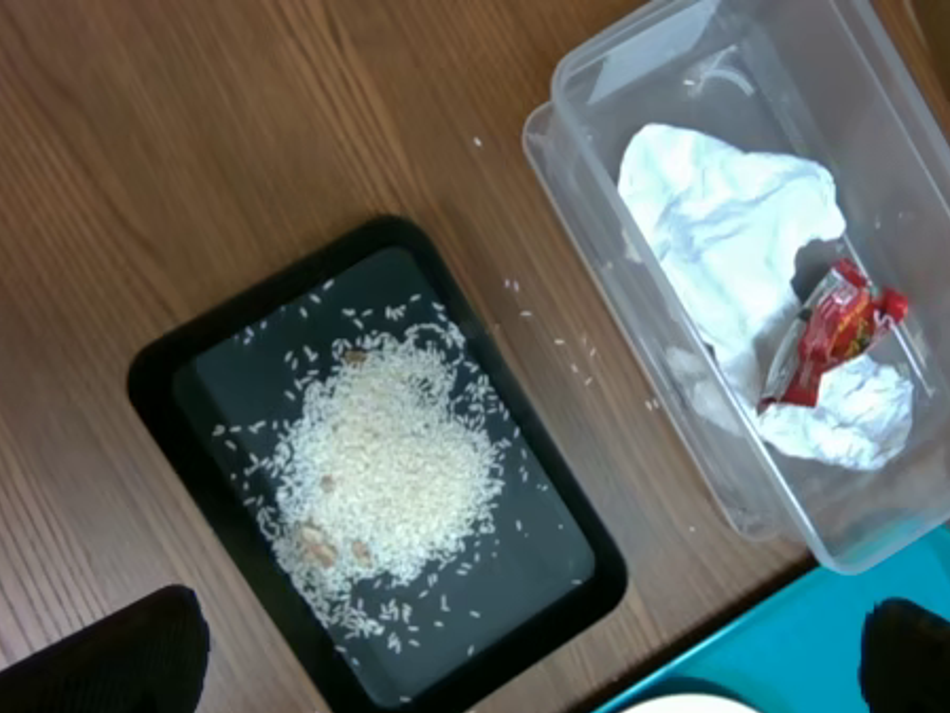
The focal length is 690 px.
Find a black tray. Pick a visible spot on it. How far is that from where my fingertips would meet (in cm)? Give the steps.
Where the fingertips would meet: at (532, 627), depth ≈ 9.5 cm
Black tray: at (542, 584), depth ≈ 44.0 cm
Forward = object depth - fingertip depth = 44.0 - 9.5 = 34.5 cm
Right of the fingertips ≈ 0.3 cm
Down from the fingertips ≈ 9.5 cm
Total distance = √(forward² + right² + down²) = √(34.5² + 0.3² + 9.5²) = 35.8 cm
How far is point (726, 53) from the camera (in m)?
0.463
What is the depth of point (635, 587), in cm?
45.3
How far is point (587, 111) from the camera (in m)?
0.438
